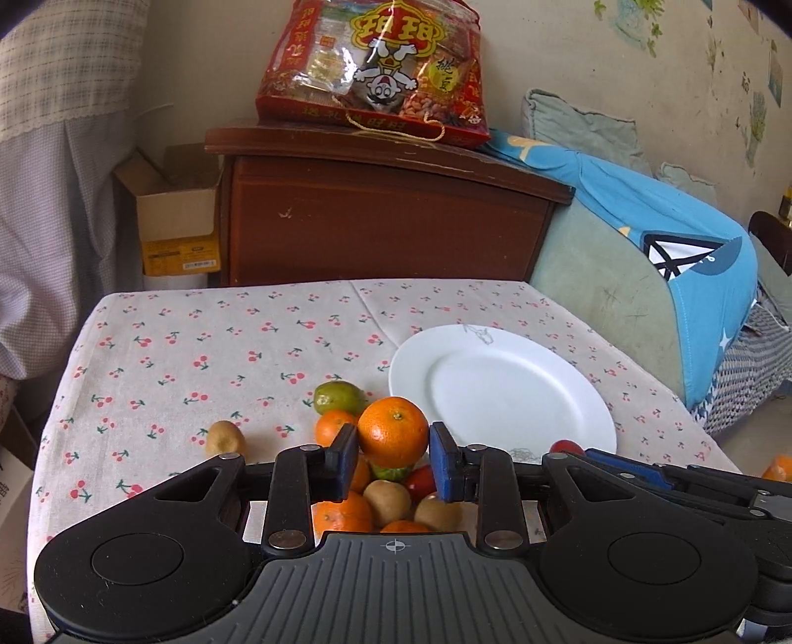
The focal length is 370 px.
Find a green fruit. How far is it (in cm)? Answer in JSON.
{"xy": [336, 394], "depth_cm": 24.5}
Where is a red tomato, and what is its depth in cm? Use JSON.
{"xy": [419, 484], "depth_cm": 20.8}
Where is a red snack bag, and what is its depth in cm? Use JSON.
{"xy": [394, 66], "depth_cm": 46.7}
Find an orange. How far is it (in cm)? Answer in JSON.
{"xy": [391, 428], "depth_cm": 13.9}
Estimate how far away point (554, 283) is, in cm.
52.9
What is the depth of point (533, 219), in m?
0.499
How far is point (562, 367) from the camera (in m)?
0.347
